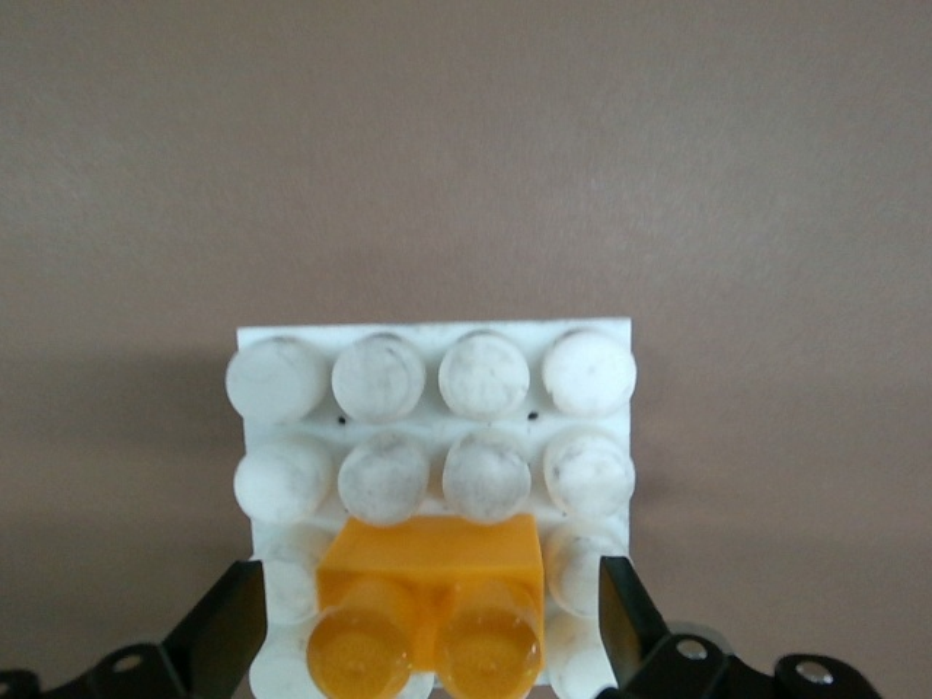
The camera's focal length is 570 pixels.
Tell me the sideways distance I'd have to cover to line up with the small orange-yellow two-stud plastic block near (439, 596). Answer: 0.002 m right
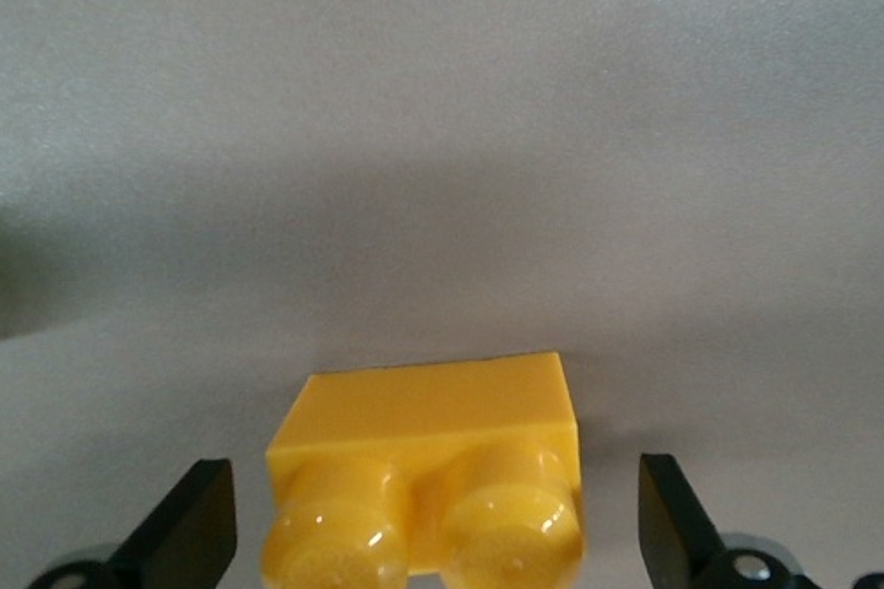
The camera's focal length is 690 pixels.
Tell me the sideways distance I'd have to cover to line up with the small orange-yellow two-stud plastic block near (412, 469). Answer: 0.004 m left
